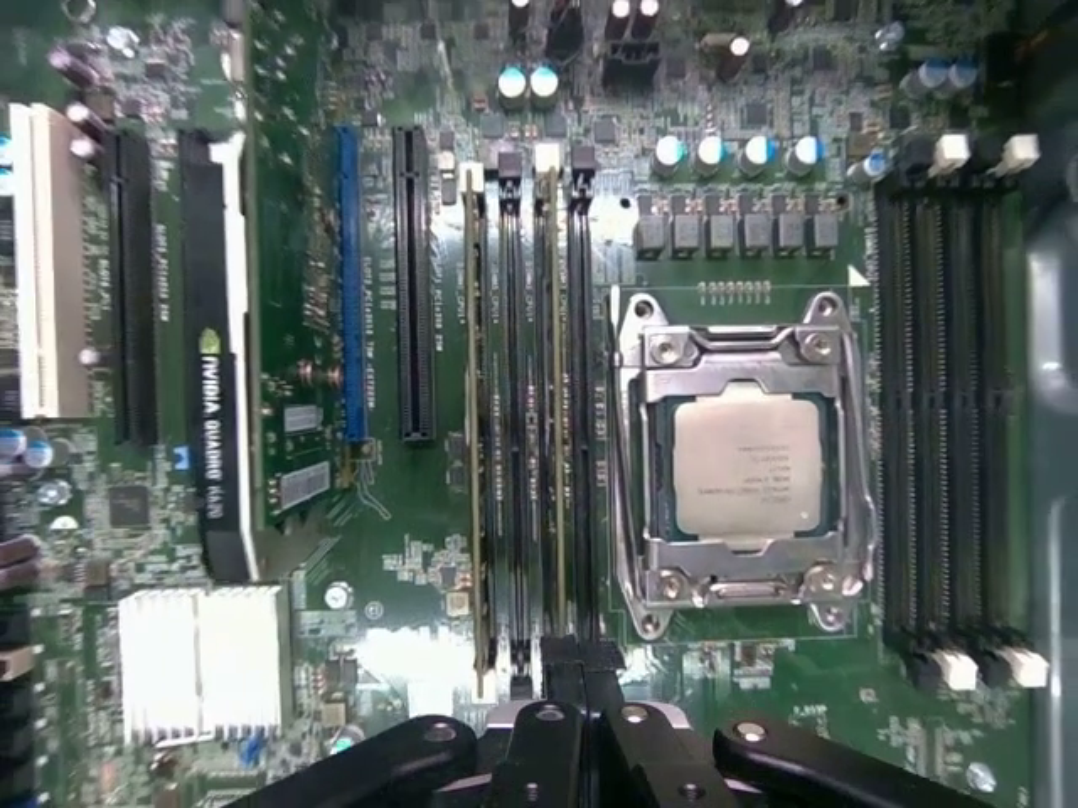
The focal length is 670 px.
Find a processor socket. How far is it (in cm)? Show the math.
Position in the image: (741, 460)
Edges: (612, 463), (866, 463)
Size in the image = 866 - 612 = 254 px
Actual size: about 7.6 cm
Depth = focal length * actual size / size in the image = 670 * 7.6 / 254 = 20.0 cm
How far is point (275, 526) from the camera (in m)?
0.145
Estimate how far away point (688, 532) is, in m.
0.194
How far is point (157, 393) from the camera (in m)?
0.195
